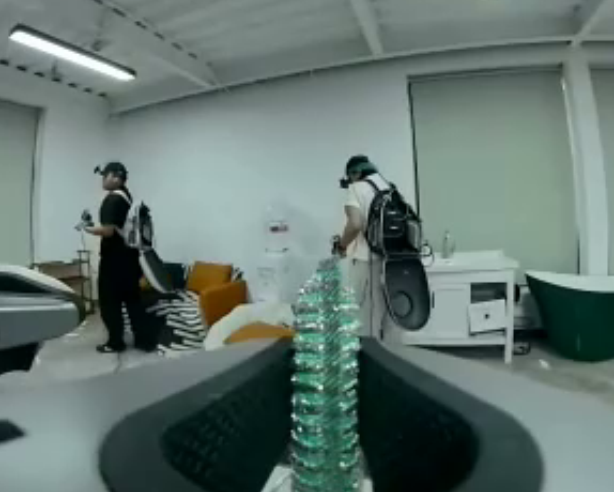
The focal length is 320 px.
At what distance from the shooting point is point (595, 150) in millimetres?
2143

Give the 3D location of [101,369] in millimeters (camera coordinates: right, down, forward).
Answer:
(-1683, 1060, 2448)

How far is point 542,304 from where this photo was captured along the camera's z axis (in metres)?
2.200

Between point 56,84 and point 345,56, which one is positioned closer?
point 345,56

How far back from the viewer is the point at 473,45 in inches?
89.30

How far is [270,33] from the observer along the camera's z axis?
252.0 cm

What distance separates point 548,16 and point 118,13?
3.732 meters

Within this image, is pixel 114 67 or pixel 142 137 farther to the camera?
pixel 142 137

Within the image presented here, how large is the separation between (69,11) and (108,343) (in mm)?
2785

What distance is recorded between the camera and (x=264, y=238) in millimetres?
3135

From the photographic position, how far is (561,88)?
2282 millimetres

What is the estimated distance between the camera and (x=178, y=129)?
3.679 meters

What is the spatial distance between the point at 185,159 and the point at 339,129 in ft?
6.296

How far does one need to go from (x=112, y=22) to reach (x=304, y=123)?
200.3cm

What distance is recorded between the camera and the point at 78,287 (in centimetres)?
376.9

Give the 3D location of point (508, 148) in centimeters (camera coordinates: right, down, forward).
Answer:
(188.2, -85.7, 256.0)

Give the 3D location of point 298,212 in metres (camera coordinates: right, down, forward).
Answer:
(-0.087, -0.324, 3.166)

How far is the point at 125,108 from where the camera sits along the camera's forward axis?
3809 mm

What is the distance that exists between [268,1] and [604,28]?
3.005 metres

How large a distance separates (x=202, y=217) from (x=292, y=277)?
1.356m

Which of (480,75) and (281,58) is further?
(281,58)

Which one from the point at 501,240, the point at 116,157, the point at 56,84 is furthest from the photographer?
the point at 116,157

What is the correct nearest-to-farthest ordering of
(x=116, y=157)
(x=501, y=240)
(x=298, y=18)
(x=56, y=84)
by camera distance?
(x=298, y=18) → (x=501, y=240) → (x=56, y=84) → (x=116, y=157)
